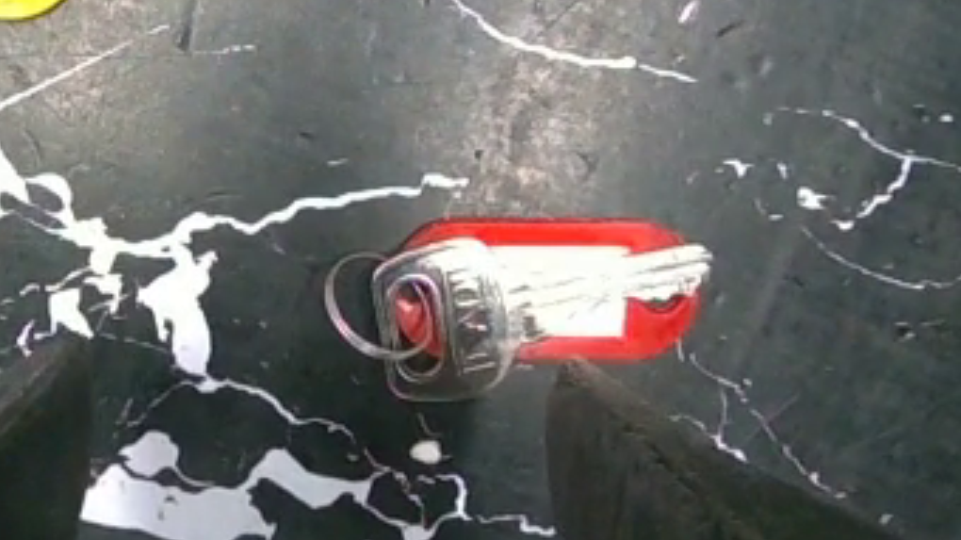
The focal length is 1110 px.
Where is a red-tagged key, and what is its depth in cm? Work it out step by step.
Pixel: (538, 318)
Edges: (326, 309), (696, 309)
Span in pixels = 696 - 326 = 370 px
Real span ~ 5.9 cm
Depth = focal length * real span / span in pixels = 1110 * 5.9 / 370 = 17.7 cm
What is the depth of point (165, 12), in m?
0.16
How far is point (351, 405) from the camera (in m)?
0.17
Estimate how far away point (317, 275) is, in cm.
17.1
